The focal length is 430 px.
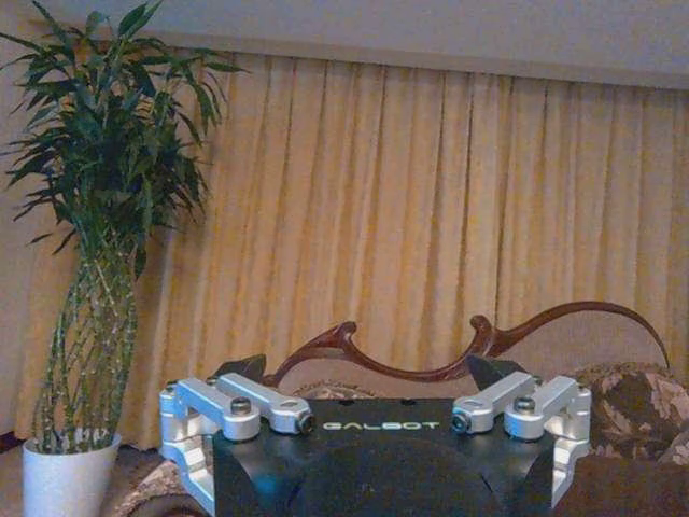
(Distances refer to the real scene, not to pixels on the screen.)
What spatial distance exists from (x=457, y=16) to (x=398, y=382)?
1.610 metres

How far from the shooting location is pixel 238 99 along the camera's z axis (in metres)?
2.442

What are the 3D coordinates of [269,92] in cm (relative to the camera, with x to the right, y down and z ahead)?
(-44.3, -99.6, 244.5)

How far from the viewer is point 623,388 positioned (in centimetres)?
149.4

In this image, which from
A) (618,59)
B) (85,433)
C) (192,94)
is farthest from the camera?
(192,94)

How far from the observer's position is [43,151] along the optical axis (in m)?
1.587

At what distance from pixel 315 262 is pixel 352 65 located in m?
1.166

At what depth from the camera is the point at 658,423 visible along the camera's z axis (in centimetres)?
144.4

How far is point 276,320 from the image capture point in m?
2.365

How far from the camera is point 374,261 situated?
7.716 feet

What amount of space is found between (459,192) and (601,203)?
819 mm

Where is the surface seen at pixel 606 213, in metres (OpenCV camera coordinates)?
(1.469, -0.284, 2.377)

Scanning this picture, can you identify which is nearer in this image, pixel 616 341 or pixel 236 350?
pixel 616 341

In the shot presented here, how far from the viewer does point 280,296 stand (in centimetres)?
237.1

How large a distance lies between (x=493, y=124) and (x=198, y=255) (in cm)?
181.3

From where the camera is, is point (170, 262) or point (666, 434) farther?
point (170, 262)

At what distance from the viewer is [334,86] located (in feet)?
8.009

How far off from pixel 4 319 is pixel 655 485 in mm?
2739

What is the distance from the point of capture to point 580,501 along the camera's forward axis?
46.1 centimetres

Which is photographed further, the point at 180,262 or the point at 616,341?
the point at 180,262

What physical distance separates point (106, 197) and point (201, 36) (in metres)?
1.190

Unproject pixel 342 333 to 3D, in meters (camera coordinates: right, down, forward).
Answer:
(-0.015, 0.294, 1.806)

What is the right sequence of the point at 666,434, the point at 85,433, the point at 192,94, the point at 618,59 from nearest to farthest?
the point at 666,434
the point at 85,433
the point at 618,59
the point at 192,94
